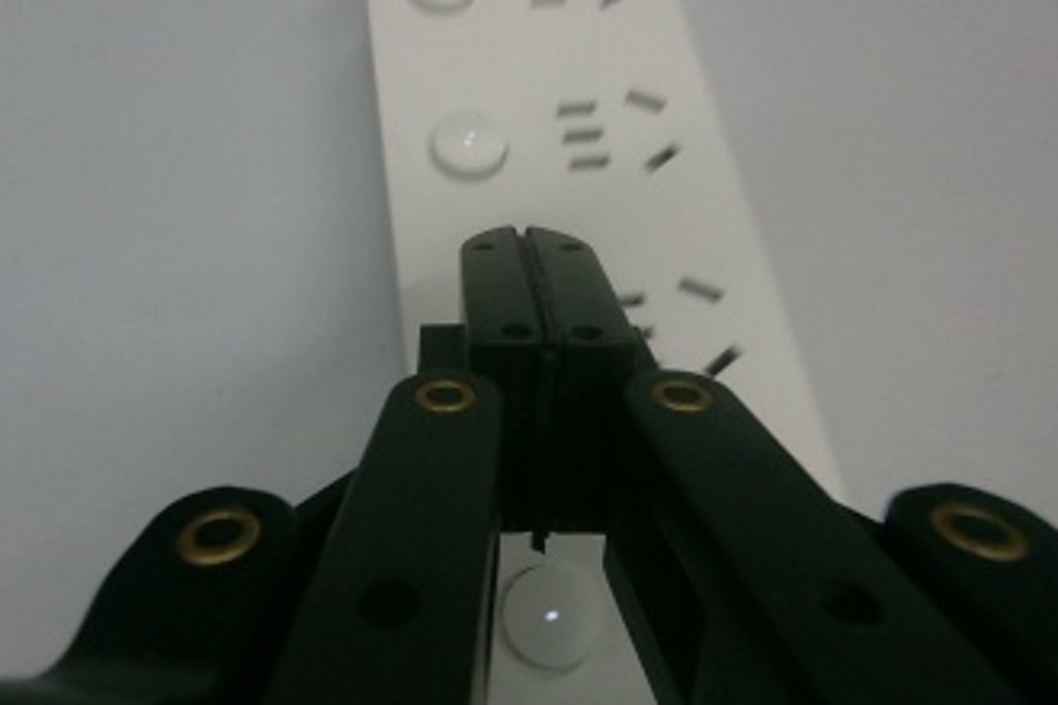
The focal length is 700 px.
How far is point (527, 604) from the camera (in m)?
0.102
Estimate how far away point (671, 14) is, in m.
0.151
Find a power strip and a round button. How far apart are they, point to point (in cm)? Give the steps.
Power strip: at (553, 123), depth ≈ 13.9 cm
Round button: at (469, 142), depth ≈ 13.5 cm
Gap in the image plane ≈ 1.7 cm
Depth gap = 13.9 - 13.5 = 0.4 cm
Total distance = sqrt(gap in the image plane^2 + depth gap^2) = sqrt(1.7^2 + 0.4^2) = 1.7 cm
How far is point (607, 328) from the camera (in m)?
0.084
